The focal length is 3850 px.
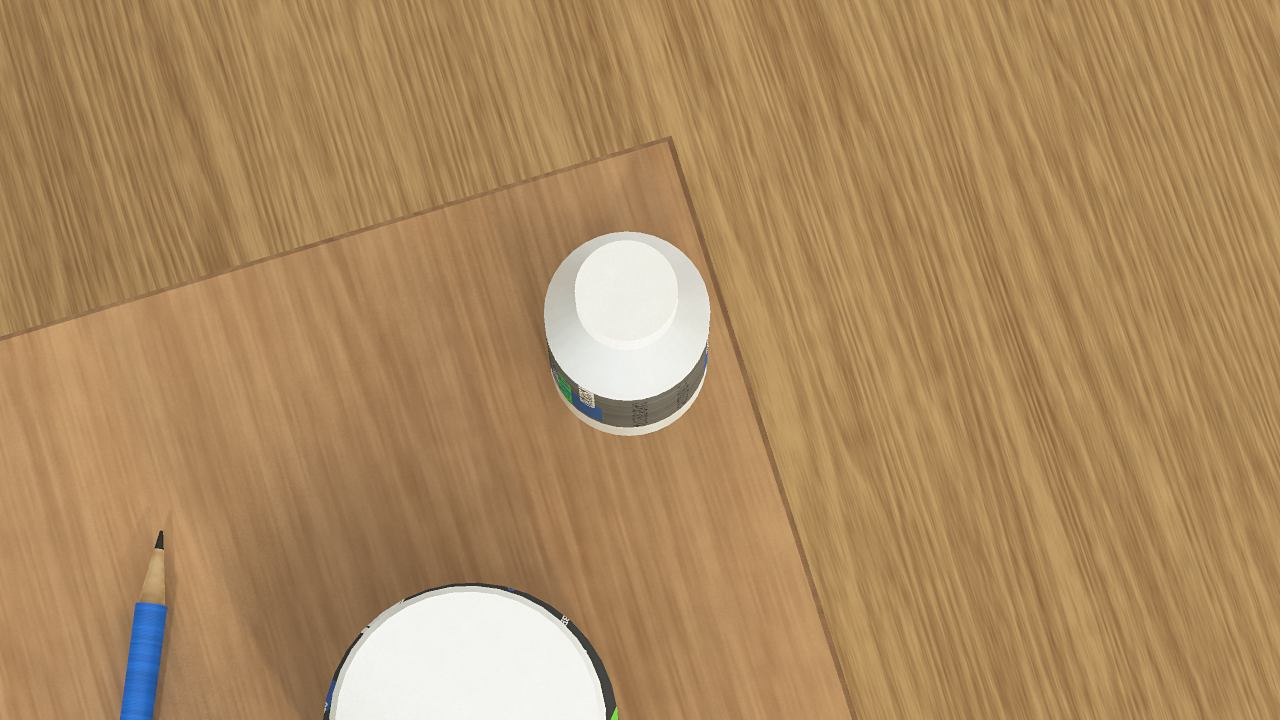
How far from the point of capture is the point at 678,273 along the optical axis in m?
1.14

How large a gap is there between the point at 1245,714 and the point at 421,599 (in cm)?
99.5

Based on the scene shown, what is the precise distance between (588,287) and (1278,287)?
3.315ft

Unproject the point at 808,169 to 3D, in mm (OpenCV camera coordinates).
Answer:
(91, -103, 2079)

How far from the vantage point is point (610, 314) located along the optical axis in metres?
1.12

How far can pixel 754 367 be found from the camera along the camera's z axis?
6.751 feet

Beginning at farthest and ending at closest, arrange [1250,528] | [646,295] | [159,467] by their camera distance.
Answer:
[1250,528], [159,467], [646,295]

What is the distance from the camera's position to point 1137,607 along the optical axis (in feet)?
6.67

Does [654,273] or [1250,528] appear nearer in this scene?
[654,273]

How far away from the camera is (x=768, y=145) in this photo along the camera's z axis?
6.829 ft

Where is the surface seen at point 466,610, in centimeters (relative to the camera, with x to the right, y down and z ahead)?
(-5.0, 7.2, 110.7)

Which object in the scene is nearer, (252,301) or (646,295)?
(646,295)

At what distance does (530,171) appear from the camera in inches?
81.86

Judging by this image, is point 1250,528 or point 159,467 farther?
point 1250,528

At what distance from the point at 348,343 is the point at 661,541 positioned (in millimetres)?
118

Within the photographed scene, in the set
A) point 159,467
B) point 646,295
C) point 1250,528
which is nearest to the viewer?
point 646,295

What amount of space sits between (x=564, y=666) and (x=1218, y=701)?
0.98 metres

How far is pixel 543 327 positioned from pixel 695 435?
0.06 meters

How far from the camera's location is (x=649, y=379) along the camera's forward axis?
1.14 meters

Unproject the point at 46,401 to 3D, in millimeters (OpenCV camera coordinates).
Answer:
(-188, 13, 1217)

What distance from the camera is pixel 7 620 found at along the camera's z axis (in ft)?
3.95

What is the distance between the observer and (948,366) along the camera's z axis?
205.7 cm

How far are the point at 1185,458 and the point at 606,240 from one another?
0.95 m
